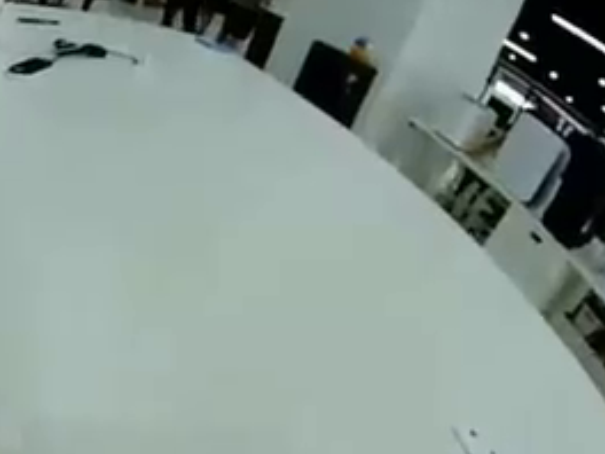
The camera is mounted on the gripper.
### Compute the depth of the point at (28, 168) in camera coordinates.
The range from the camera to the point at (28, 168) is 464 mm.

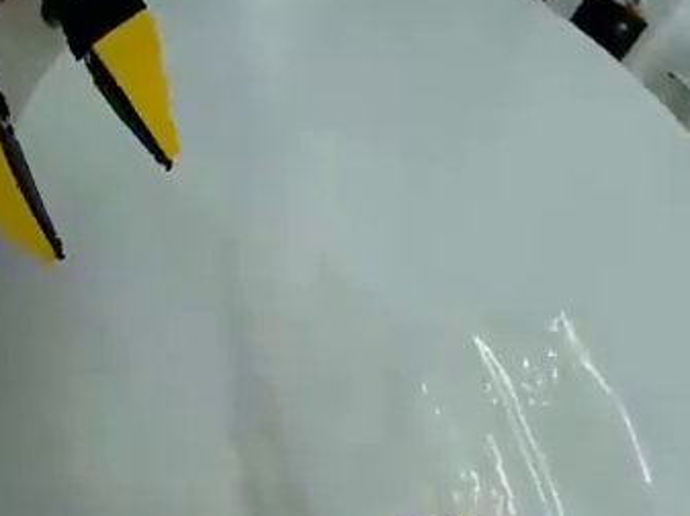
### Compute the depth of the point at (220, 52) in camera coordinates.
The range from the camera to the point at (220, 52) is 355 mm.

